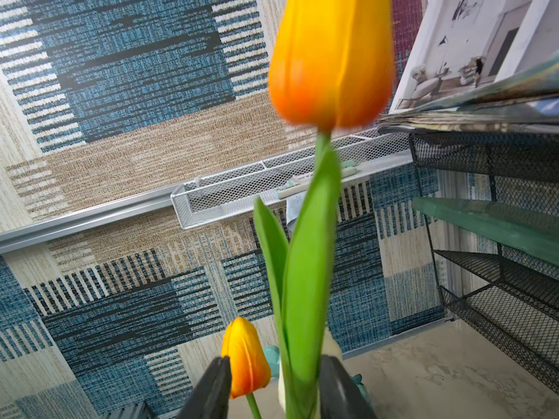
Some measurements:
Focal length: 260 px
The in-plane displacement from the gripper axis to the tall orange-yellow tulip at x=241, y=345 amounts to 22 mm to the left and 49 mm down.
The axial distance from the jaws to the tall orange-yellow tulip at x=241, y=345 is 53 mm.
